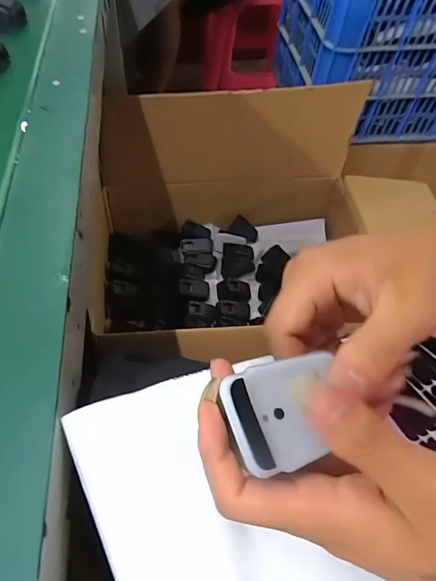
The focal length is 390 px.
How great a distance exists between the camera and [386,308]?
0.20 meters

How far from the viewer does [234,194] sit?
0.85 m

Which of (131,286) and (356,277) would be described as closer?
(356,277)

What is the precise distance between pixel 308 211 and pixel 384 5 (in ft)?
1.15

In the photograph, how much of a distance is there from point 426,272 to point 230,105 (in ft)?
1.89

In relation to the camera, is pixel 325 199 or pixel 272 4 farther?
pixel 272 4

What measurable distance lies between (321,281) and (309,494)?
0.10 m

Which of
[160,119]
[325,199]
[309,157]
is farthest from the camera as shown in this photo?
[325,199]

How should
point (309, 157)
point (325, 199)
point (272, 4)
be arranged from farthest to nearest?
1. point (272, 4)
2. point (325, 199)
3. point (309, 157)

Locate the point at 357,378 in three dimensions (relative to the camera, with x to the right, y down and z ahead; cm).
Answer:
(6.2, 4.1, 18.1)

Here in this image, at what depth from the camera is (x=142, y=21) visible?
814mm

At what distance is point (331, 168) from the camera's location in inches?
32.63

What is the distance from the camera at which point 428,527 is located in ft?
0.48

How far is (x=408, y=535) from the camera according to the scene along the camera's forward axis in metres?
0.15

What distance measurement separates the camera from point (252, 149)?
767 millimetres

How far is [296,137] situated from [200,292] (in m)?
0.33

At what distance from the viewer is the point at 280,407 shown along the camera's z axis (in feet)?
0.56

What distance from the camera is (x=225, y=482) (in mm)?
155

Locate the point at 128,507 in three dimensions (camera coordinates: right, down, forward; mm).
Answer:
(-44, 108, 181)

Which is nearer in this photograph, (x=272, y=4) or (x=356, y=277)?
(x=356, y=277)

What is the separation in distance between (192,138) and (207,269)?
0.814 ft

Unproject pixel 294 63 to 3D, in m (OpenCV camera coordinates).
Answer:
(0.165, -0.506, 0.963)
